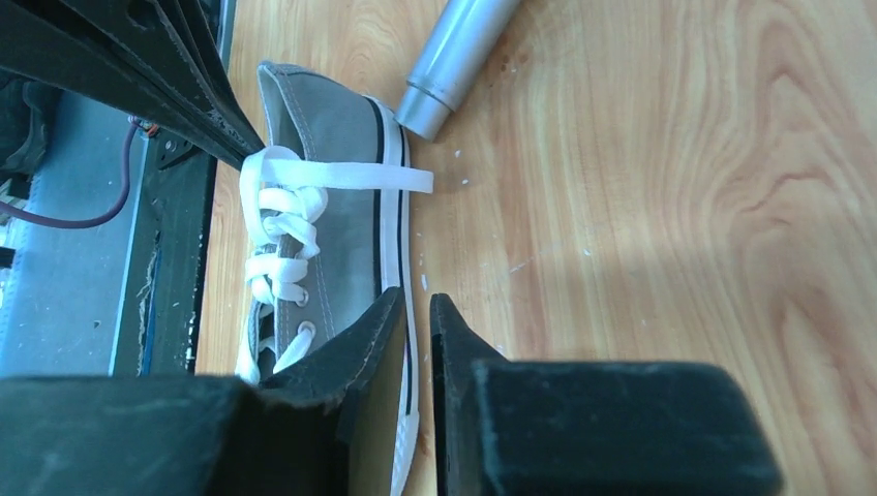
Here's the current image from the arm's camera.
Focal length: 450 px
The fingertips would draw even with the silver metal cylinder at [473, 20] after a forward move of 0.146 meters.
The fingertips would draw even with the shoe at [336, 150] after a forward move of 0.101 meters.
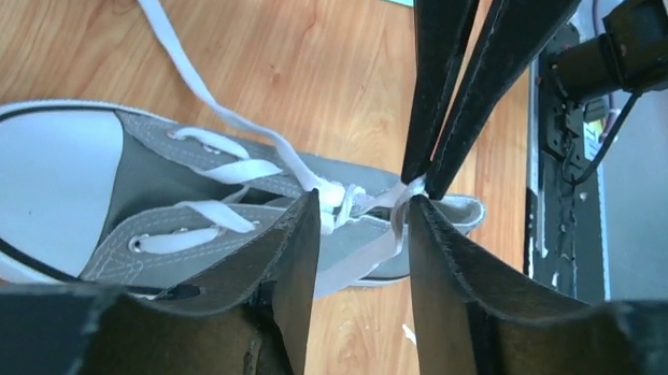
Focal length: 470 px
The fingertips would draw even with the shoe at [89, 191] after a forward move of 0.022 meters.
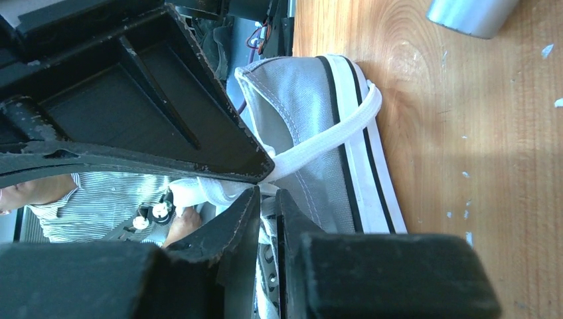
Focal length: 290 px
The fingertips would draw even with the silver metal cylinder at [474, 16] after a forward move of 0.014 meters.
